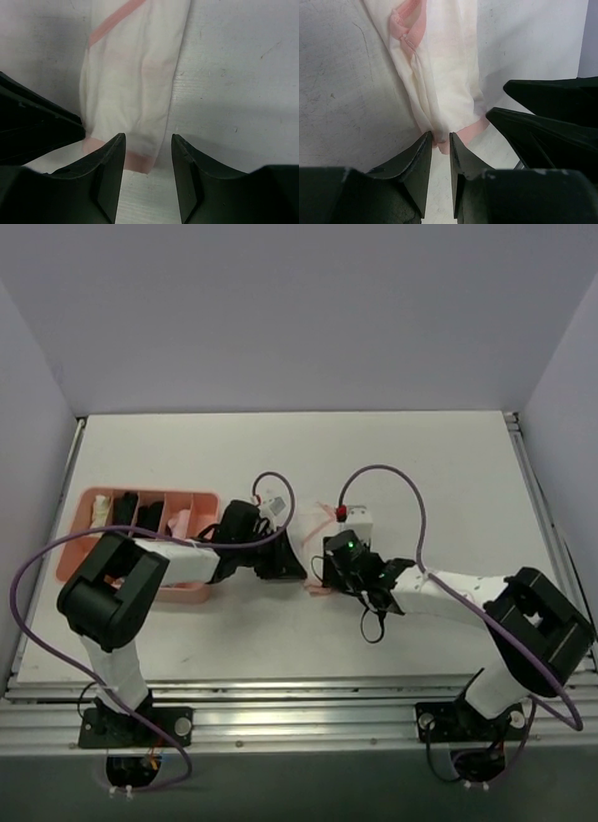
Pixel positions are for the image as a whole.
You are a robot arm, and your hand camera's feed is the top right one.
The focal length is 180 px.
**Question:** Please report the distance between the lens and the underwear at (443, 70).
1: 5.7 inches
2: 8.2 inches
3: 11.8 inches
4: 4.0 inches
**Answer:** 1

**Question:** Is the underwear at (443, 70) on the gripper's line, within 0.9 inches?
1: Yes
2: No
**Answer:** 2

